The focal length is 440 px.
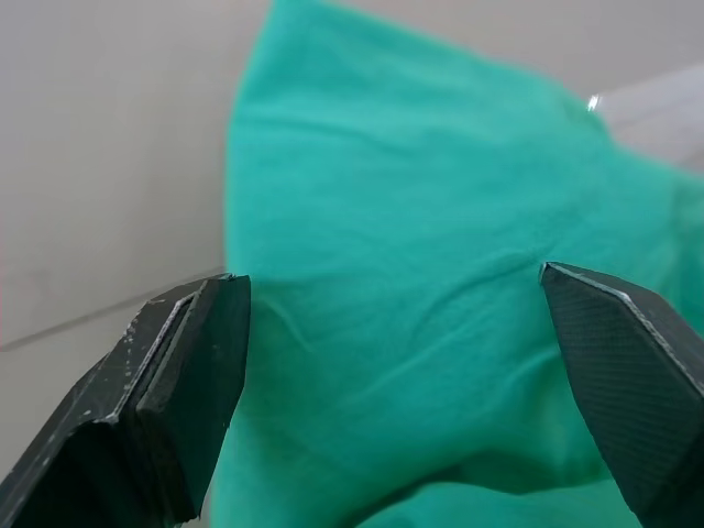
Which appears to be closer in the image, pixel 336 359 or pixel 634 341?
pixel 634 341

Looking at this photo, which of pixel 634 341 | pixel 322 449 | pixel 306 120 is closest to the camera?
pixel 634 341

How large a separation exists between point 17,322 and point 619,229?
0.583ft

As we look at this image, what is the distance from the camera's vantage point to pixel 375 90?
13.8cm

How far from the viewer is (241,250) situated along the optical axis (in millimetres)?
104

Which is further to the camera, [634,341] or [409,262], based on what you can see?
[409,262]

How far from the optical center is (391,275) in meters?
0.105

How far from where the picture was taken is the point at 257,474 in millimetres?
85

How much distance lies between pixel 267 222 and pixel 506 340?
0.064 m

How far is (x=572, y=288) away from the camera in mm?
89

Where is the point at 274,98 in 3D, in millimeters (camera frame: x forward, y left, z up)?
(128, 23, 48)

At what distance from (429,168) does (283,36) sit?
65 millimetres

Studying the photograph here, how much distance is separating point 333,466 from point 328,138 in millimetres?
85

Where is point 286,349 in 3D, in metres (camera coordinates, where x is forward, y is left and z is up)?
(0.095, 0.014, -0.019)

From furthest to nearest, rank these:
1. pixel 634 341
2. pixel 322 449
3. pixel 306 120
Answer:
pixel 306 120 → pixel 322 449 → pixel 634 341

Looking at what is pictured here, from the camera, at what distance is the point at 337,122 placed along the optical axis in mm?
128

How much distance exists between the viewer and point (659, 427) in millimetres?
64

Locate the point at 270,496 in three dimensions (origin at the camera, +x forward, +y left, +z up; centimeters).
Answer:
(8.3, 1.6, -4.6)

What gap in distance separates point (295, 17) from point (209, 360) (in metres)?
0.119

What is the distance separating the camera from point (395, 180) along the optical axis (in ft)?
0.395

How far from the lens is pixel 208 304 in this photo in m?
0.074

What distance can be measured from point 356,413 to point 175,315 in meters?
0.043
